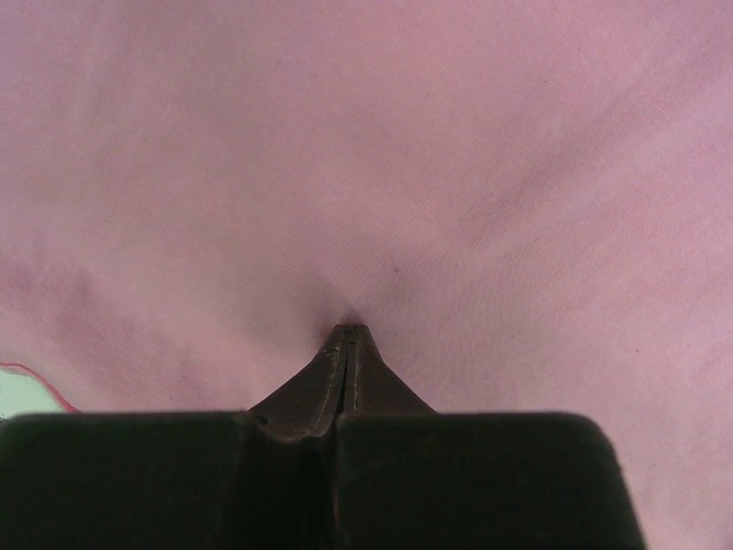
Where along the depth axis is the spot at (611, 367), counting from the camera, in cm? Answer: 14.5 centimetres
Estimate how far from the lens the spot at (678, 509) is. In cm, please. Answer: 17.2 centimetres
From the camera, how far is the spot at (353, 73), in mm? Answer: 113 millimetres
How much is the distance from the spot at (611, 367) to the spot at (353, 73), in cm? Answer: 12.0 centimetres
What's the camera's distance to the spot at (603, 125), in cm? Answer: 11.3 centimetres
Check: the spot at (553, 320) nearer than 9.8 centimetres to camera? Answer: No
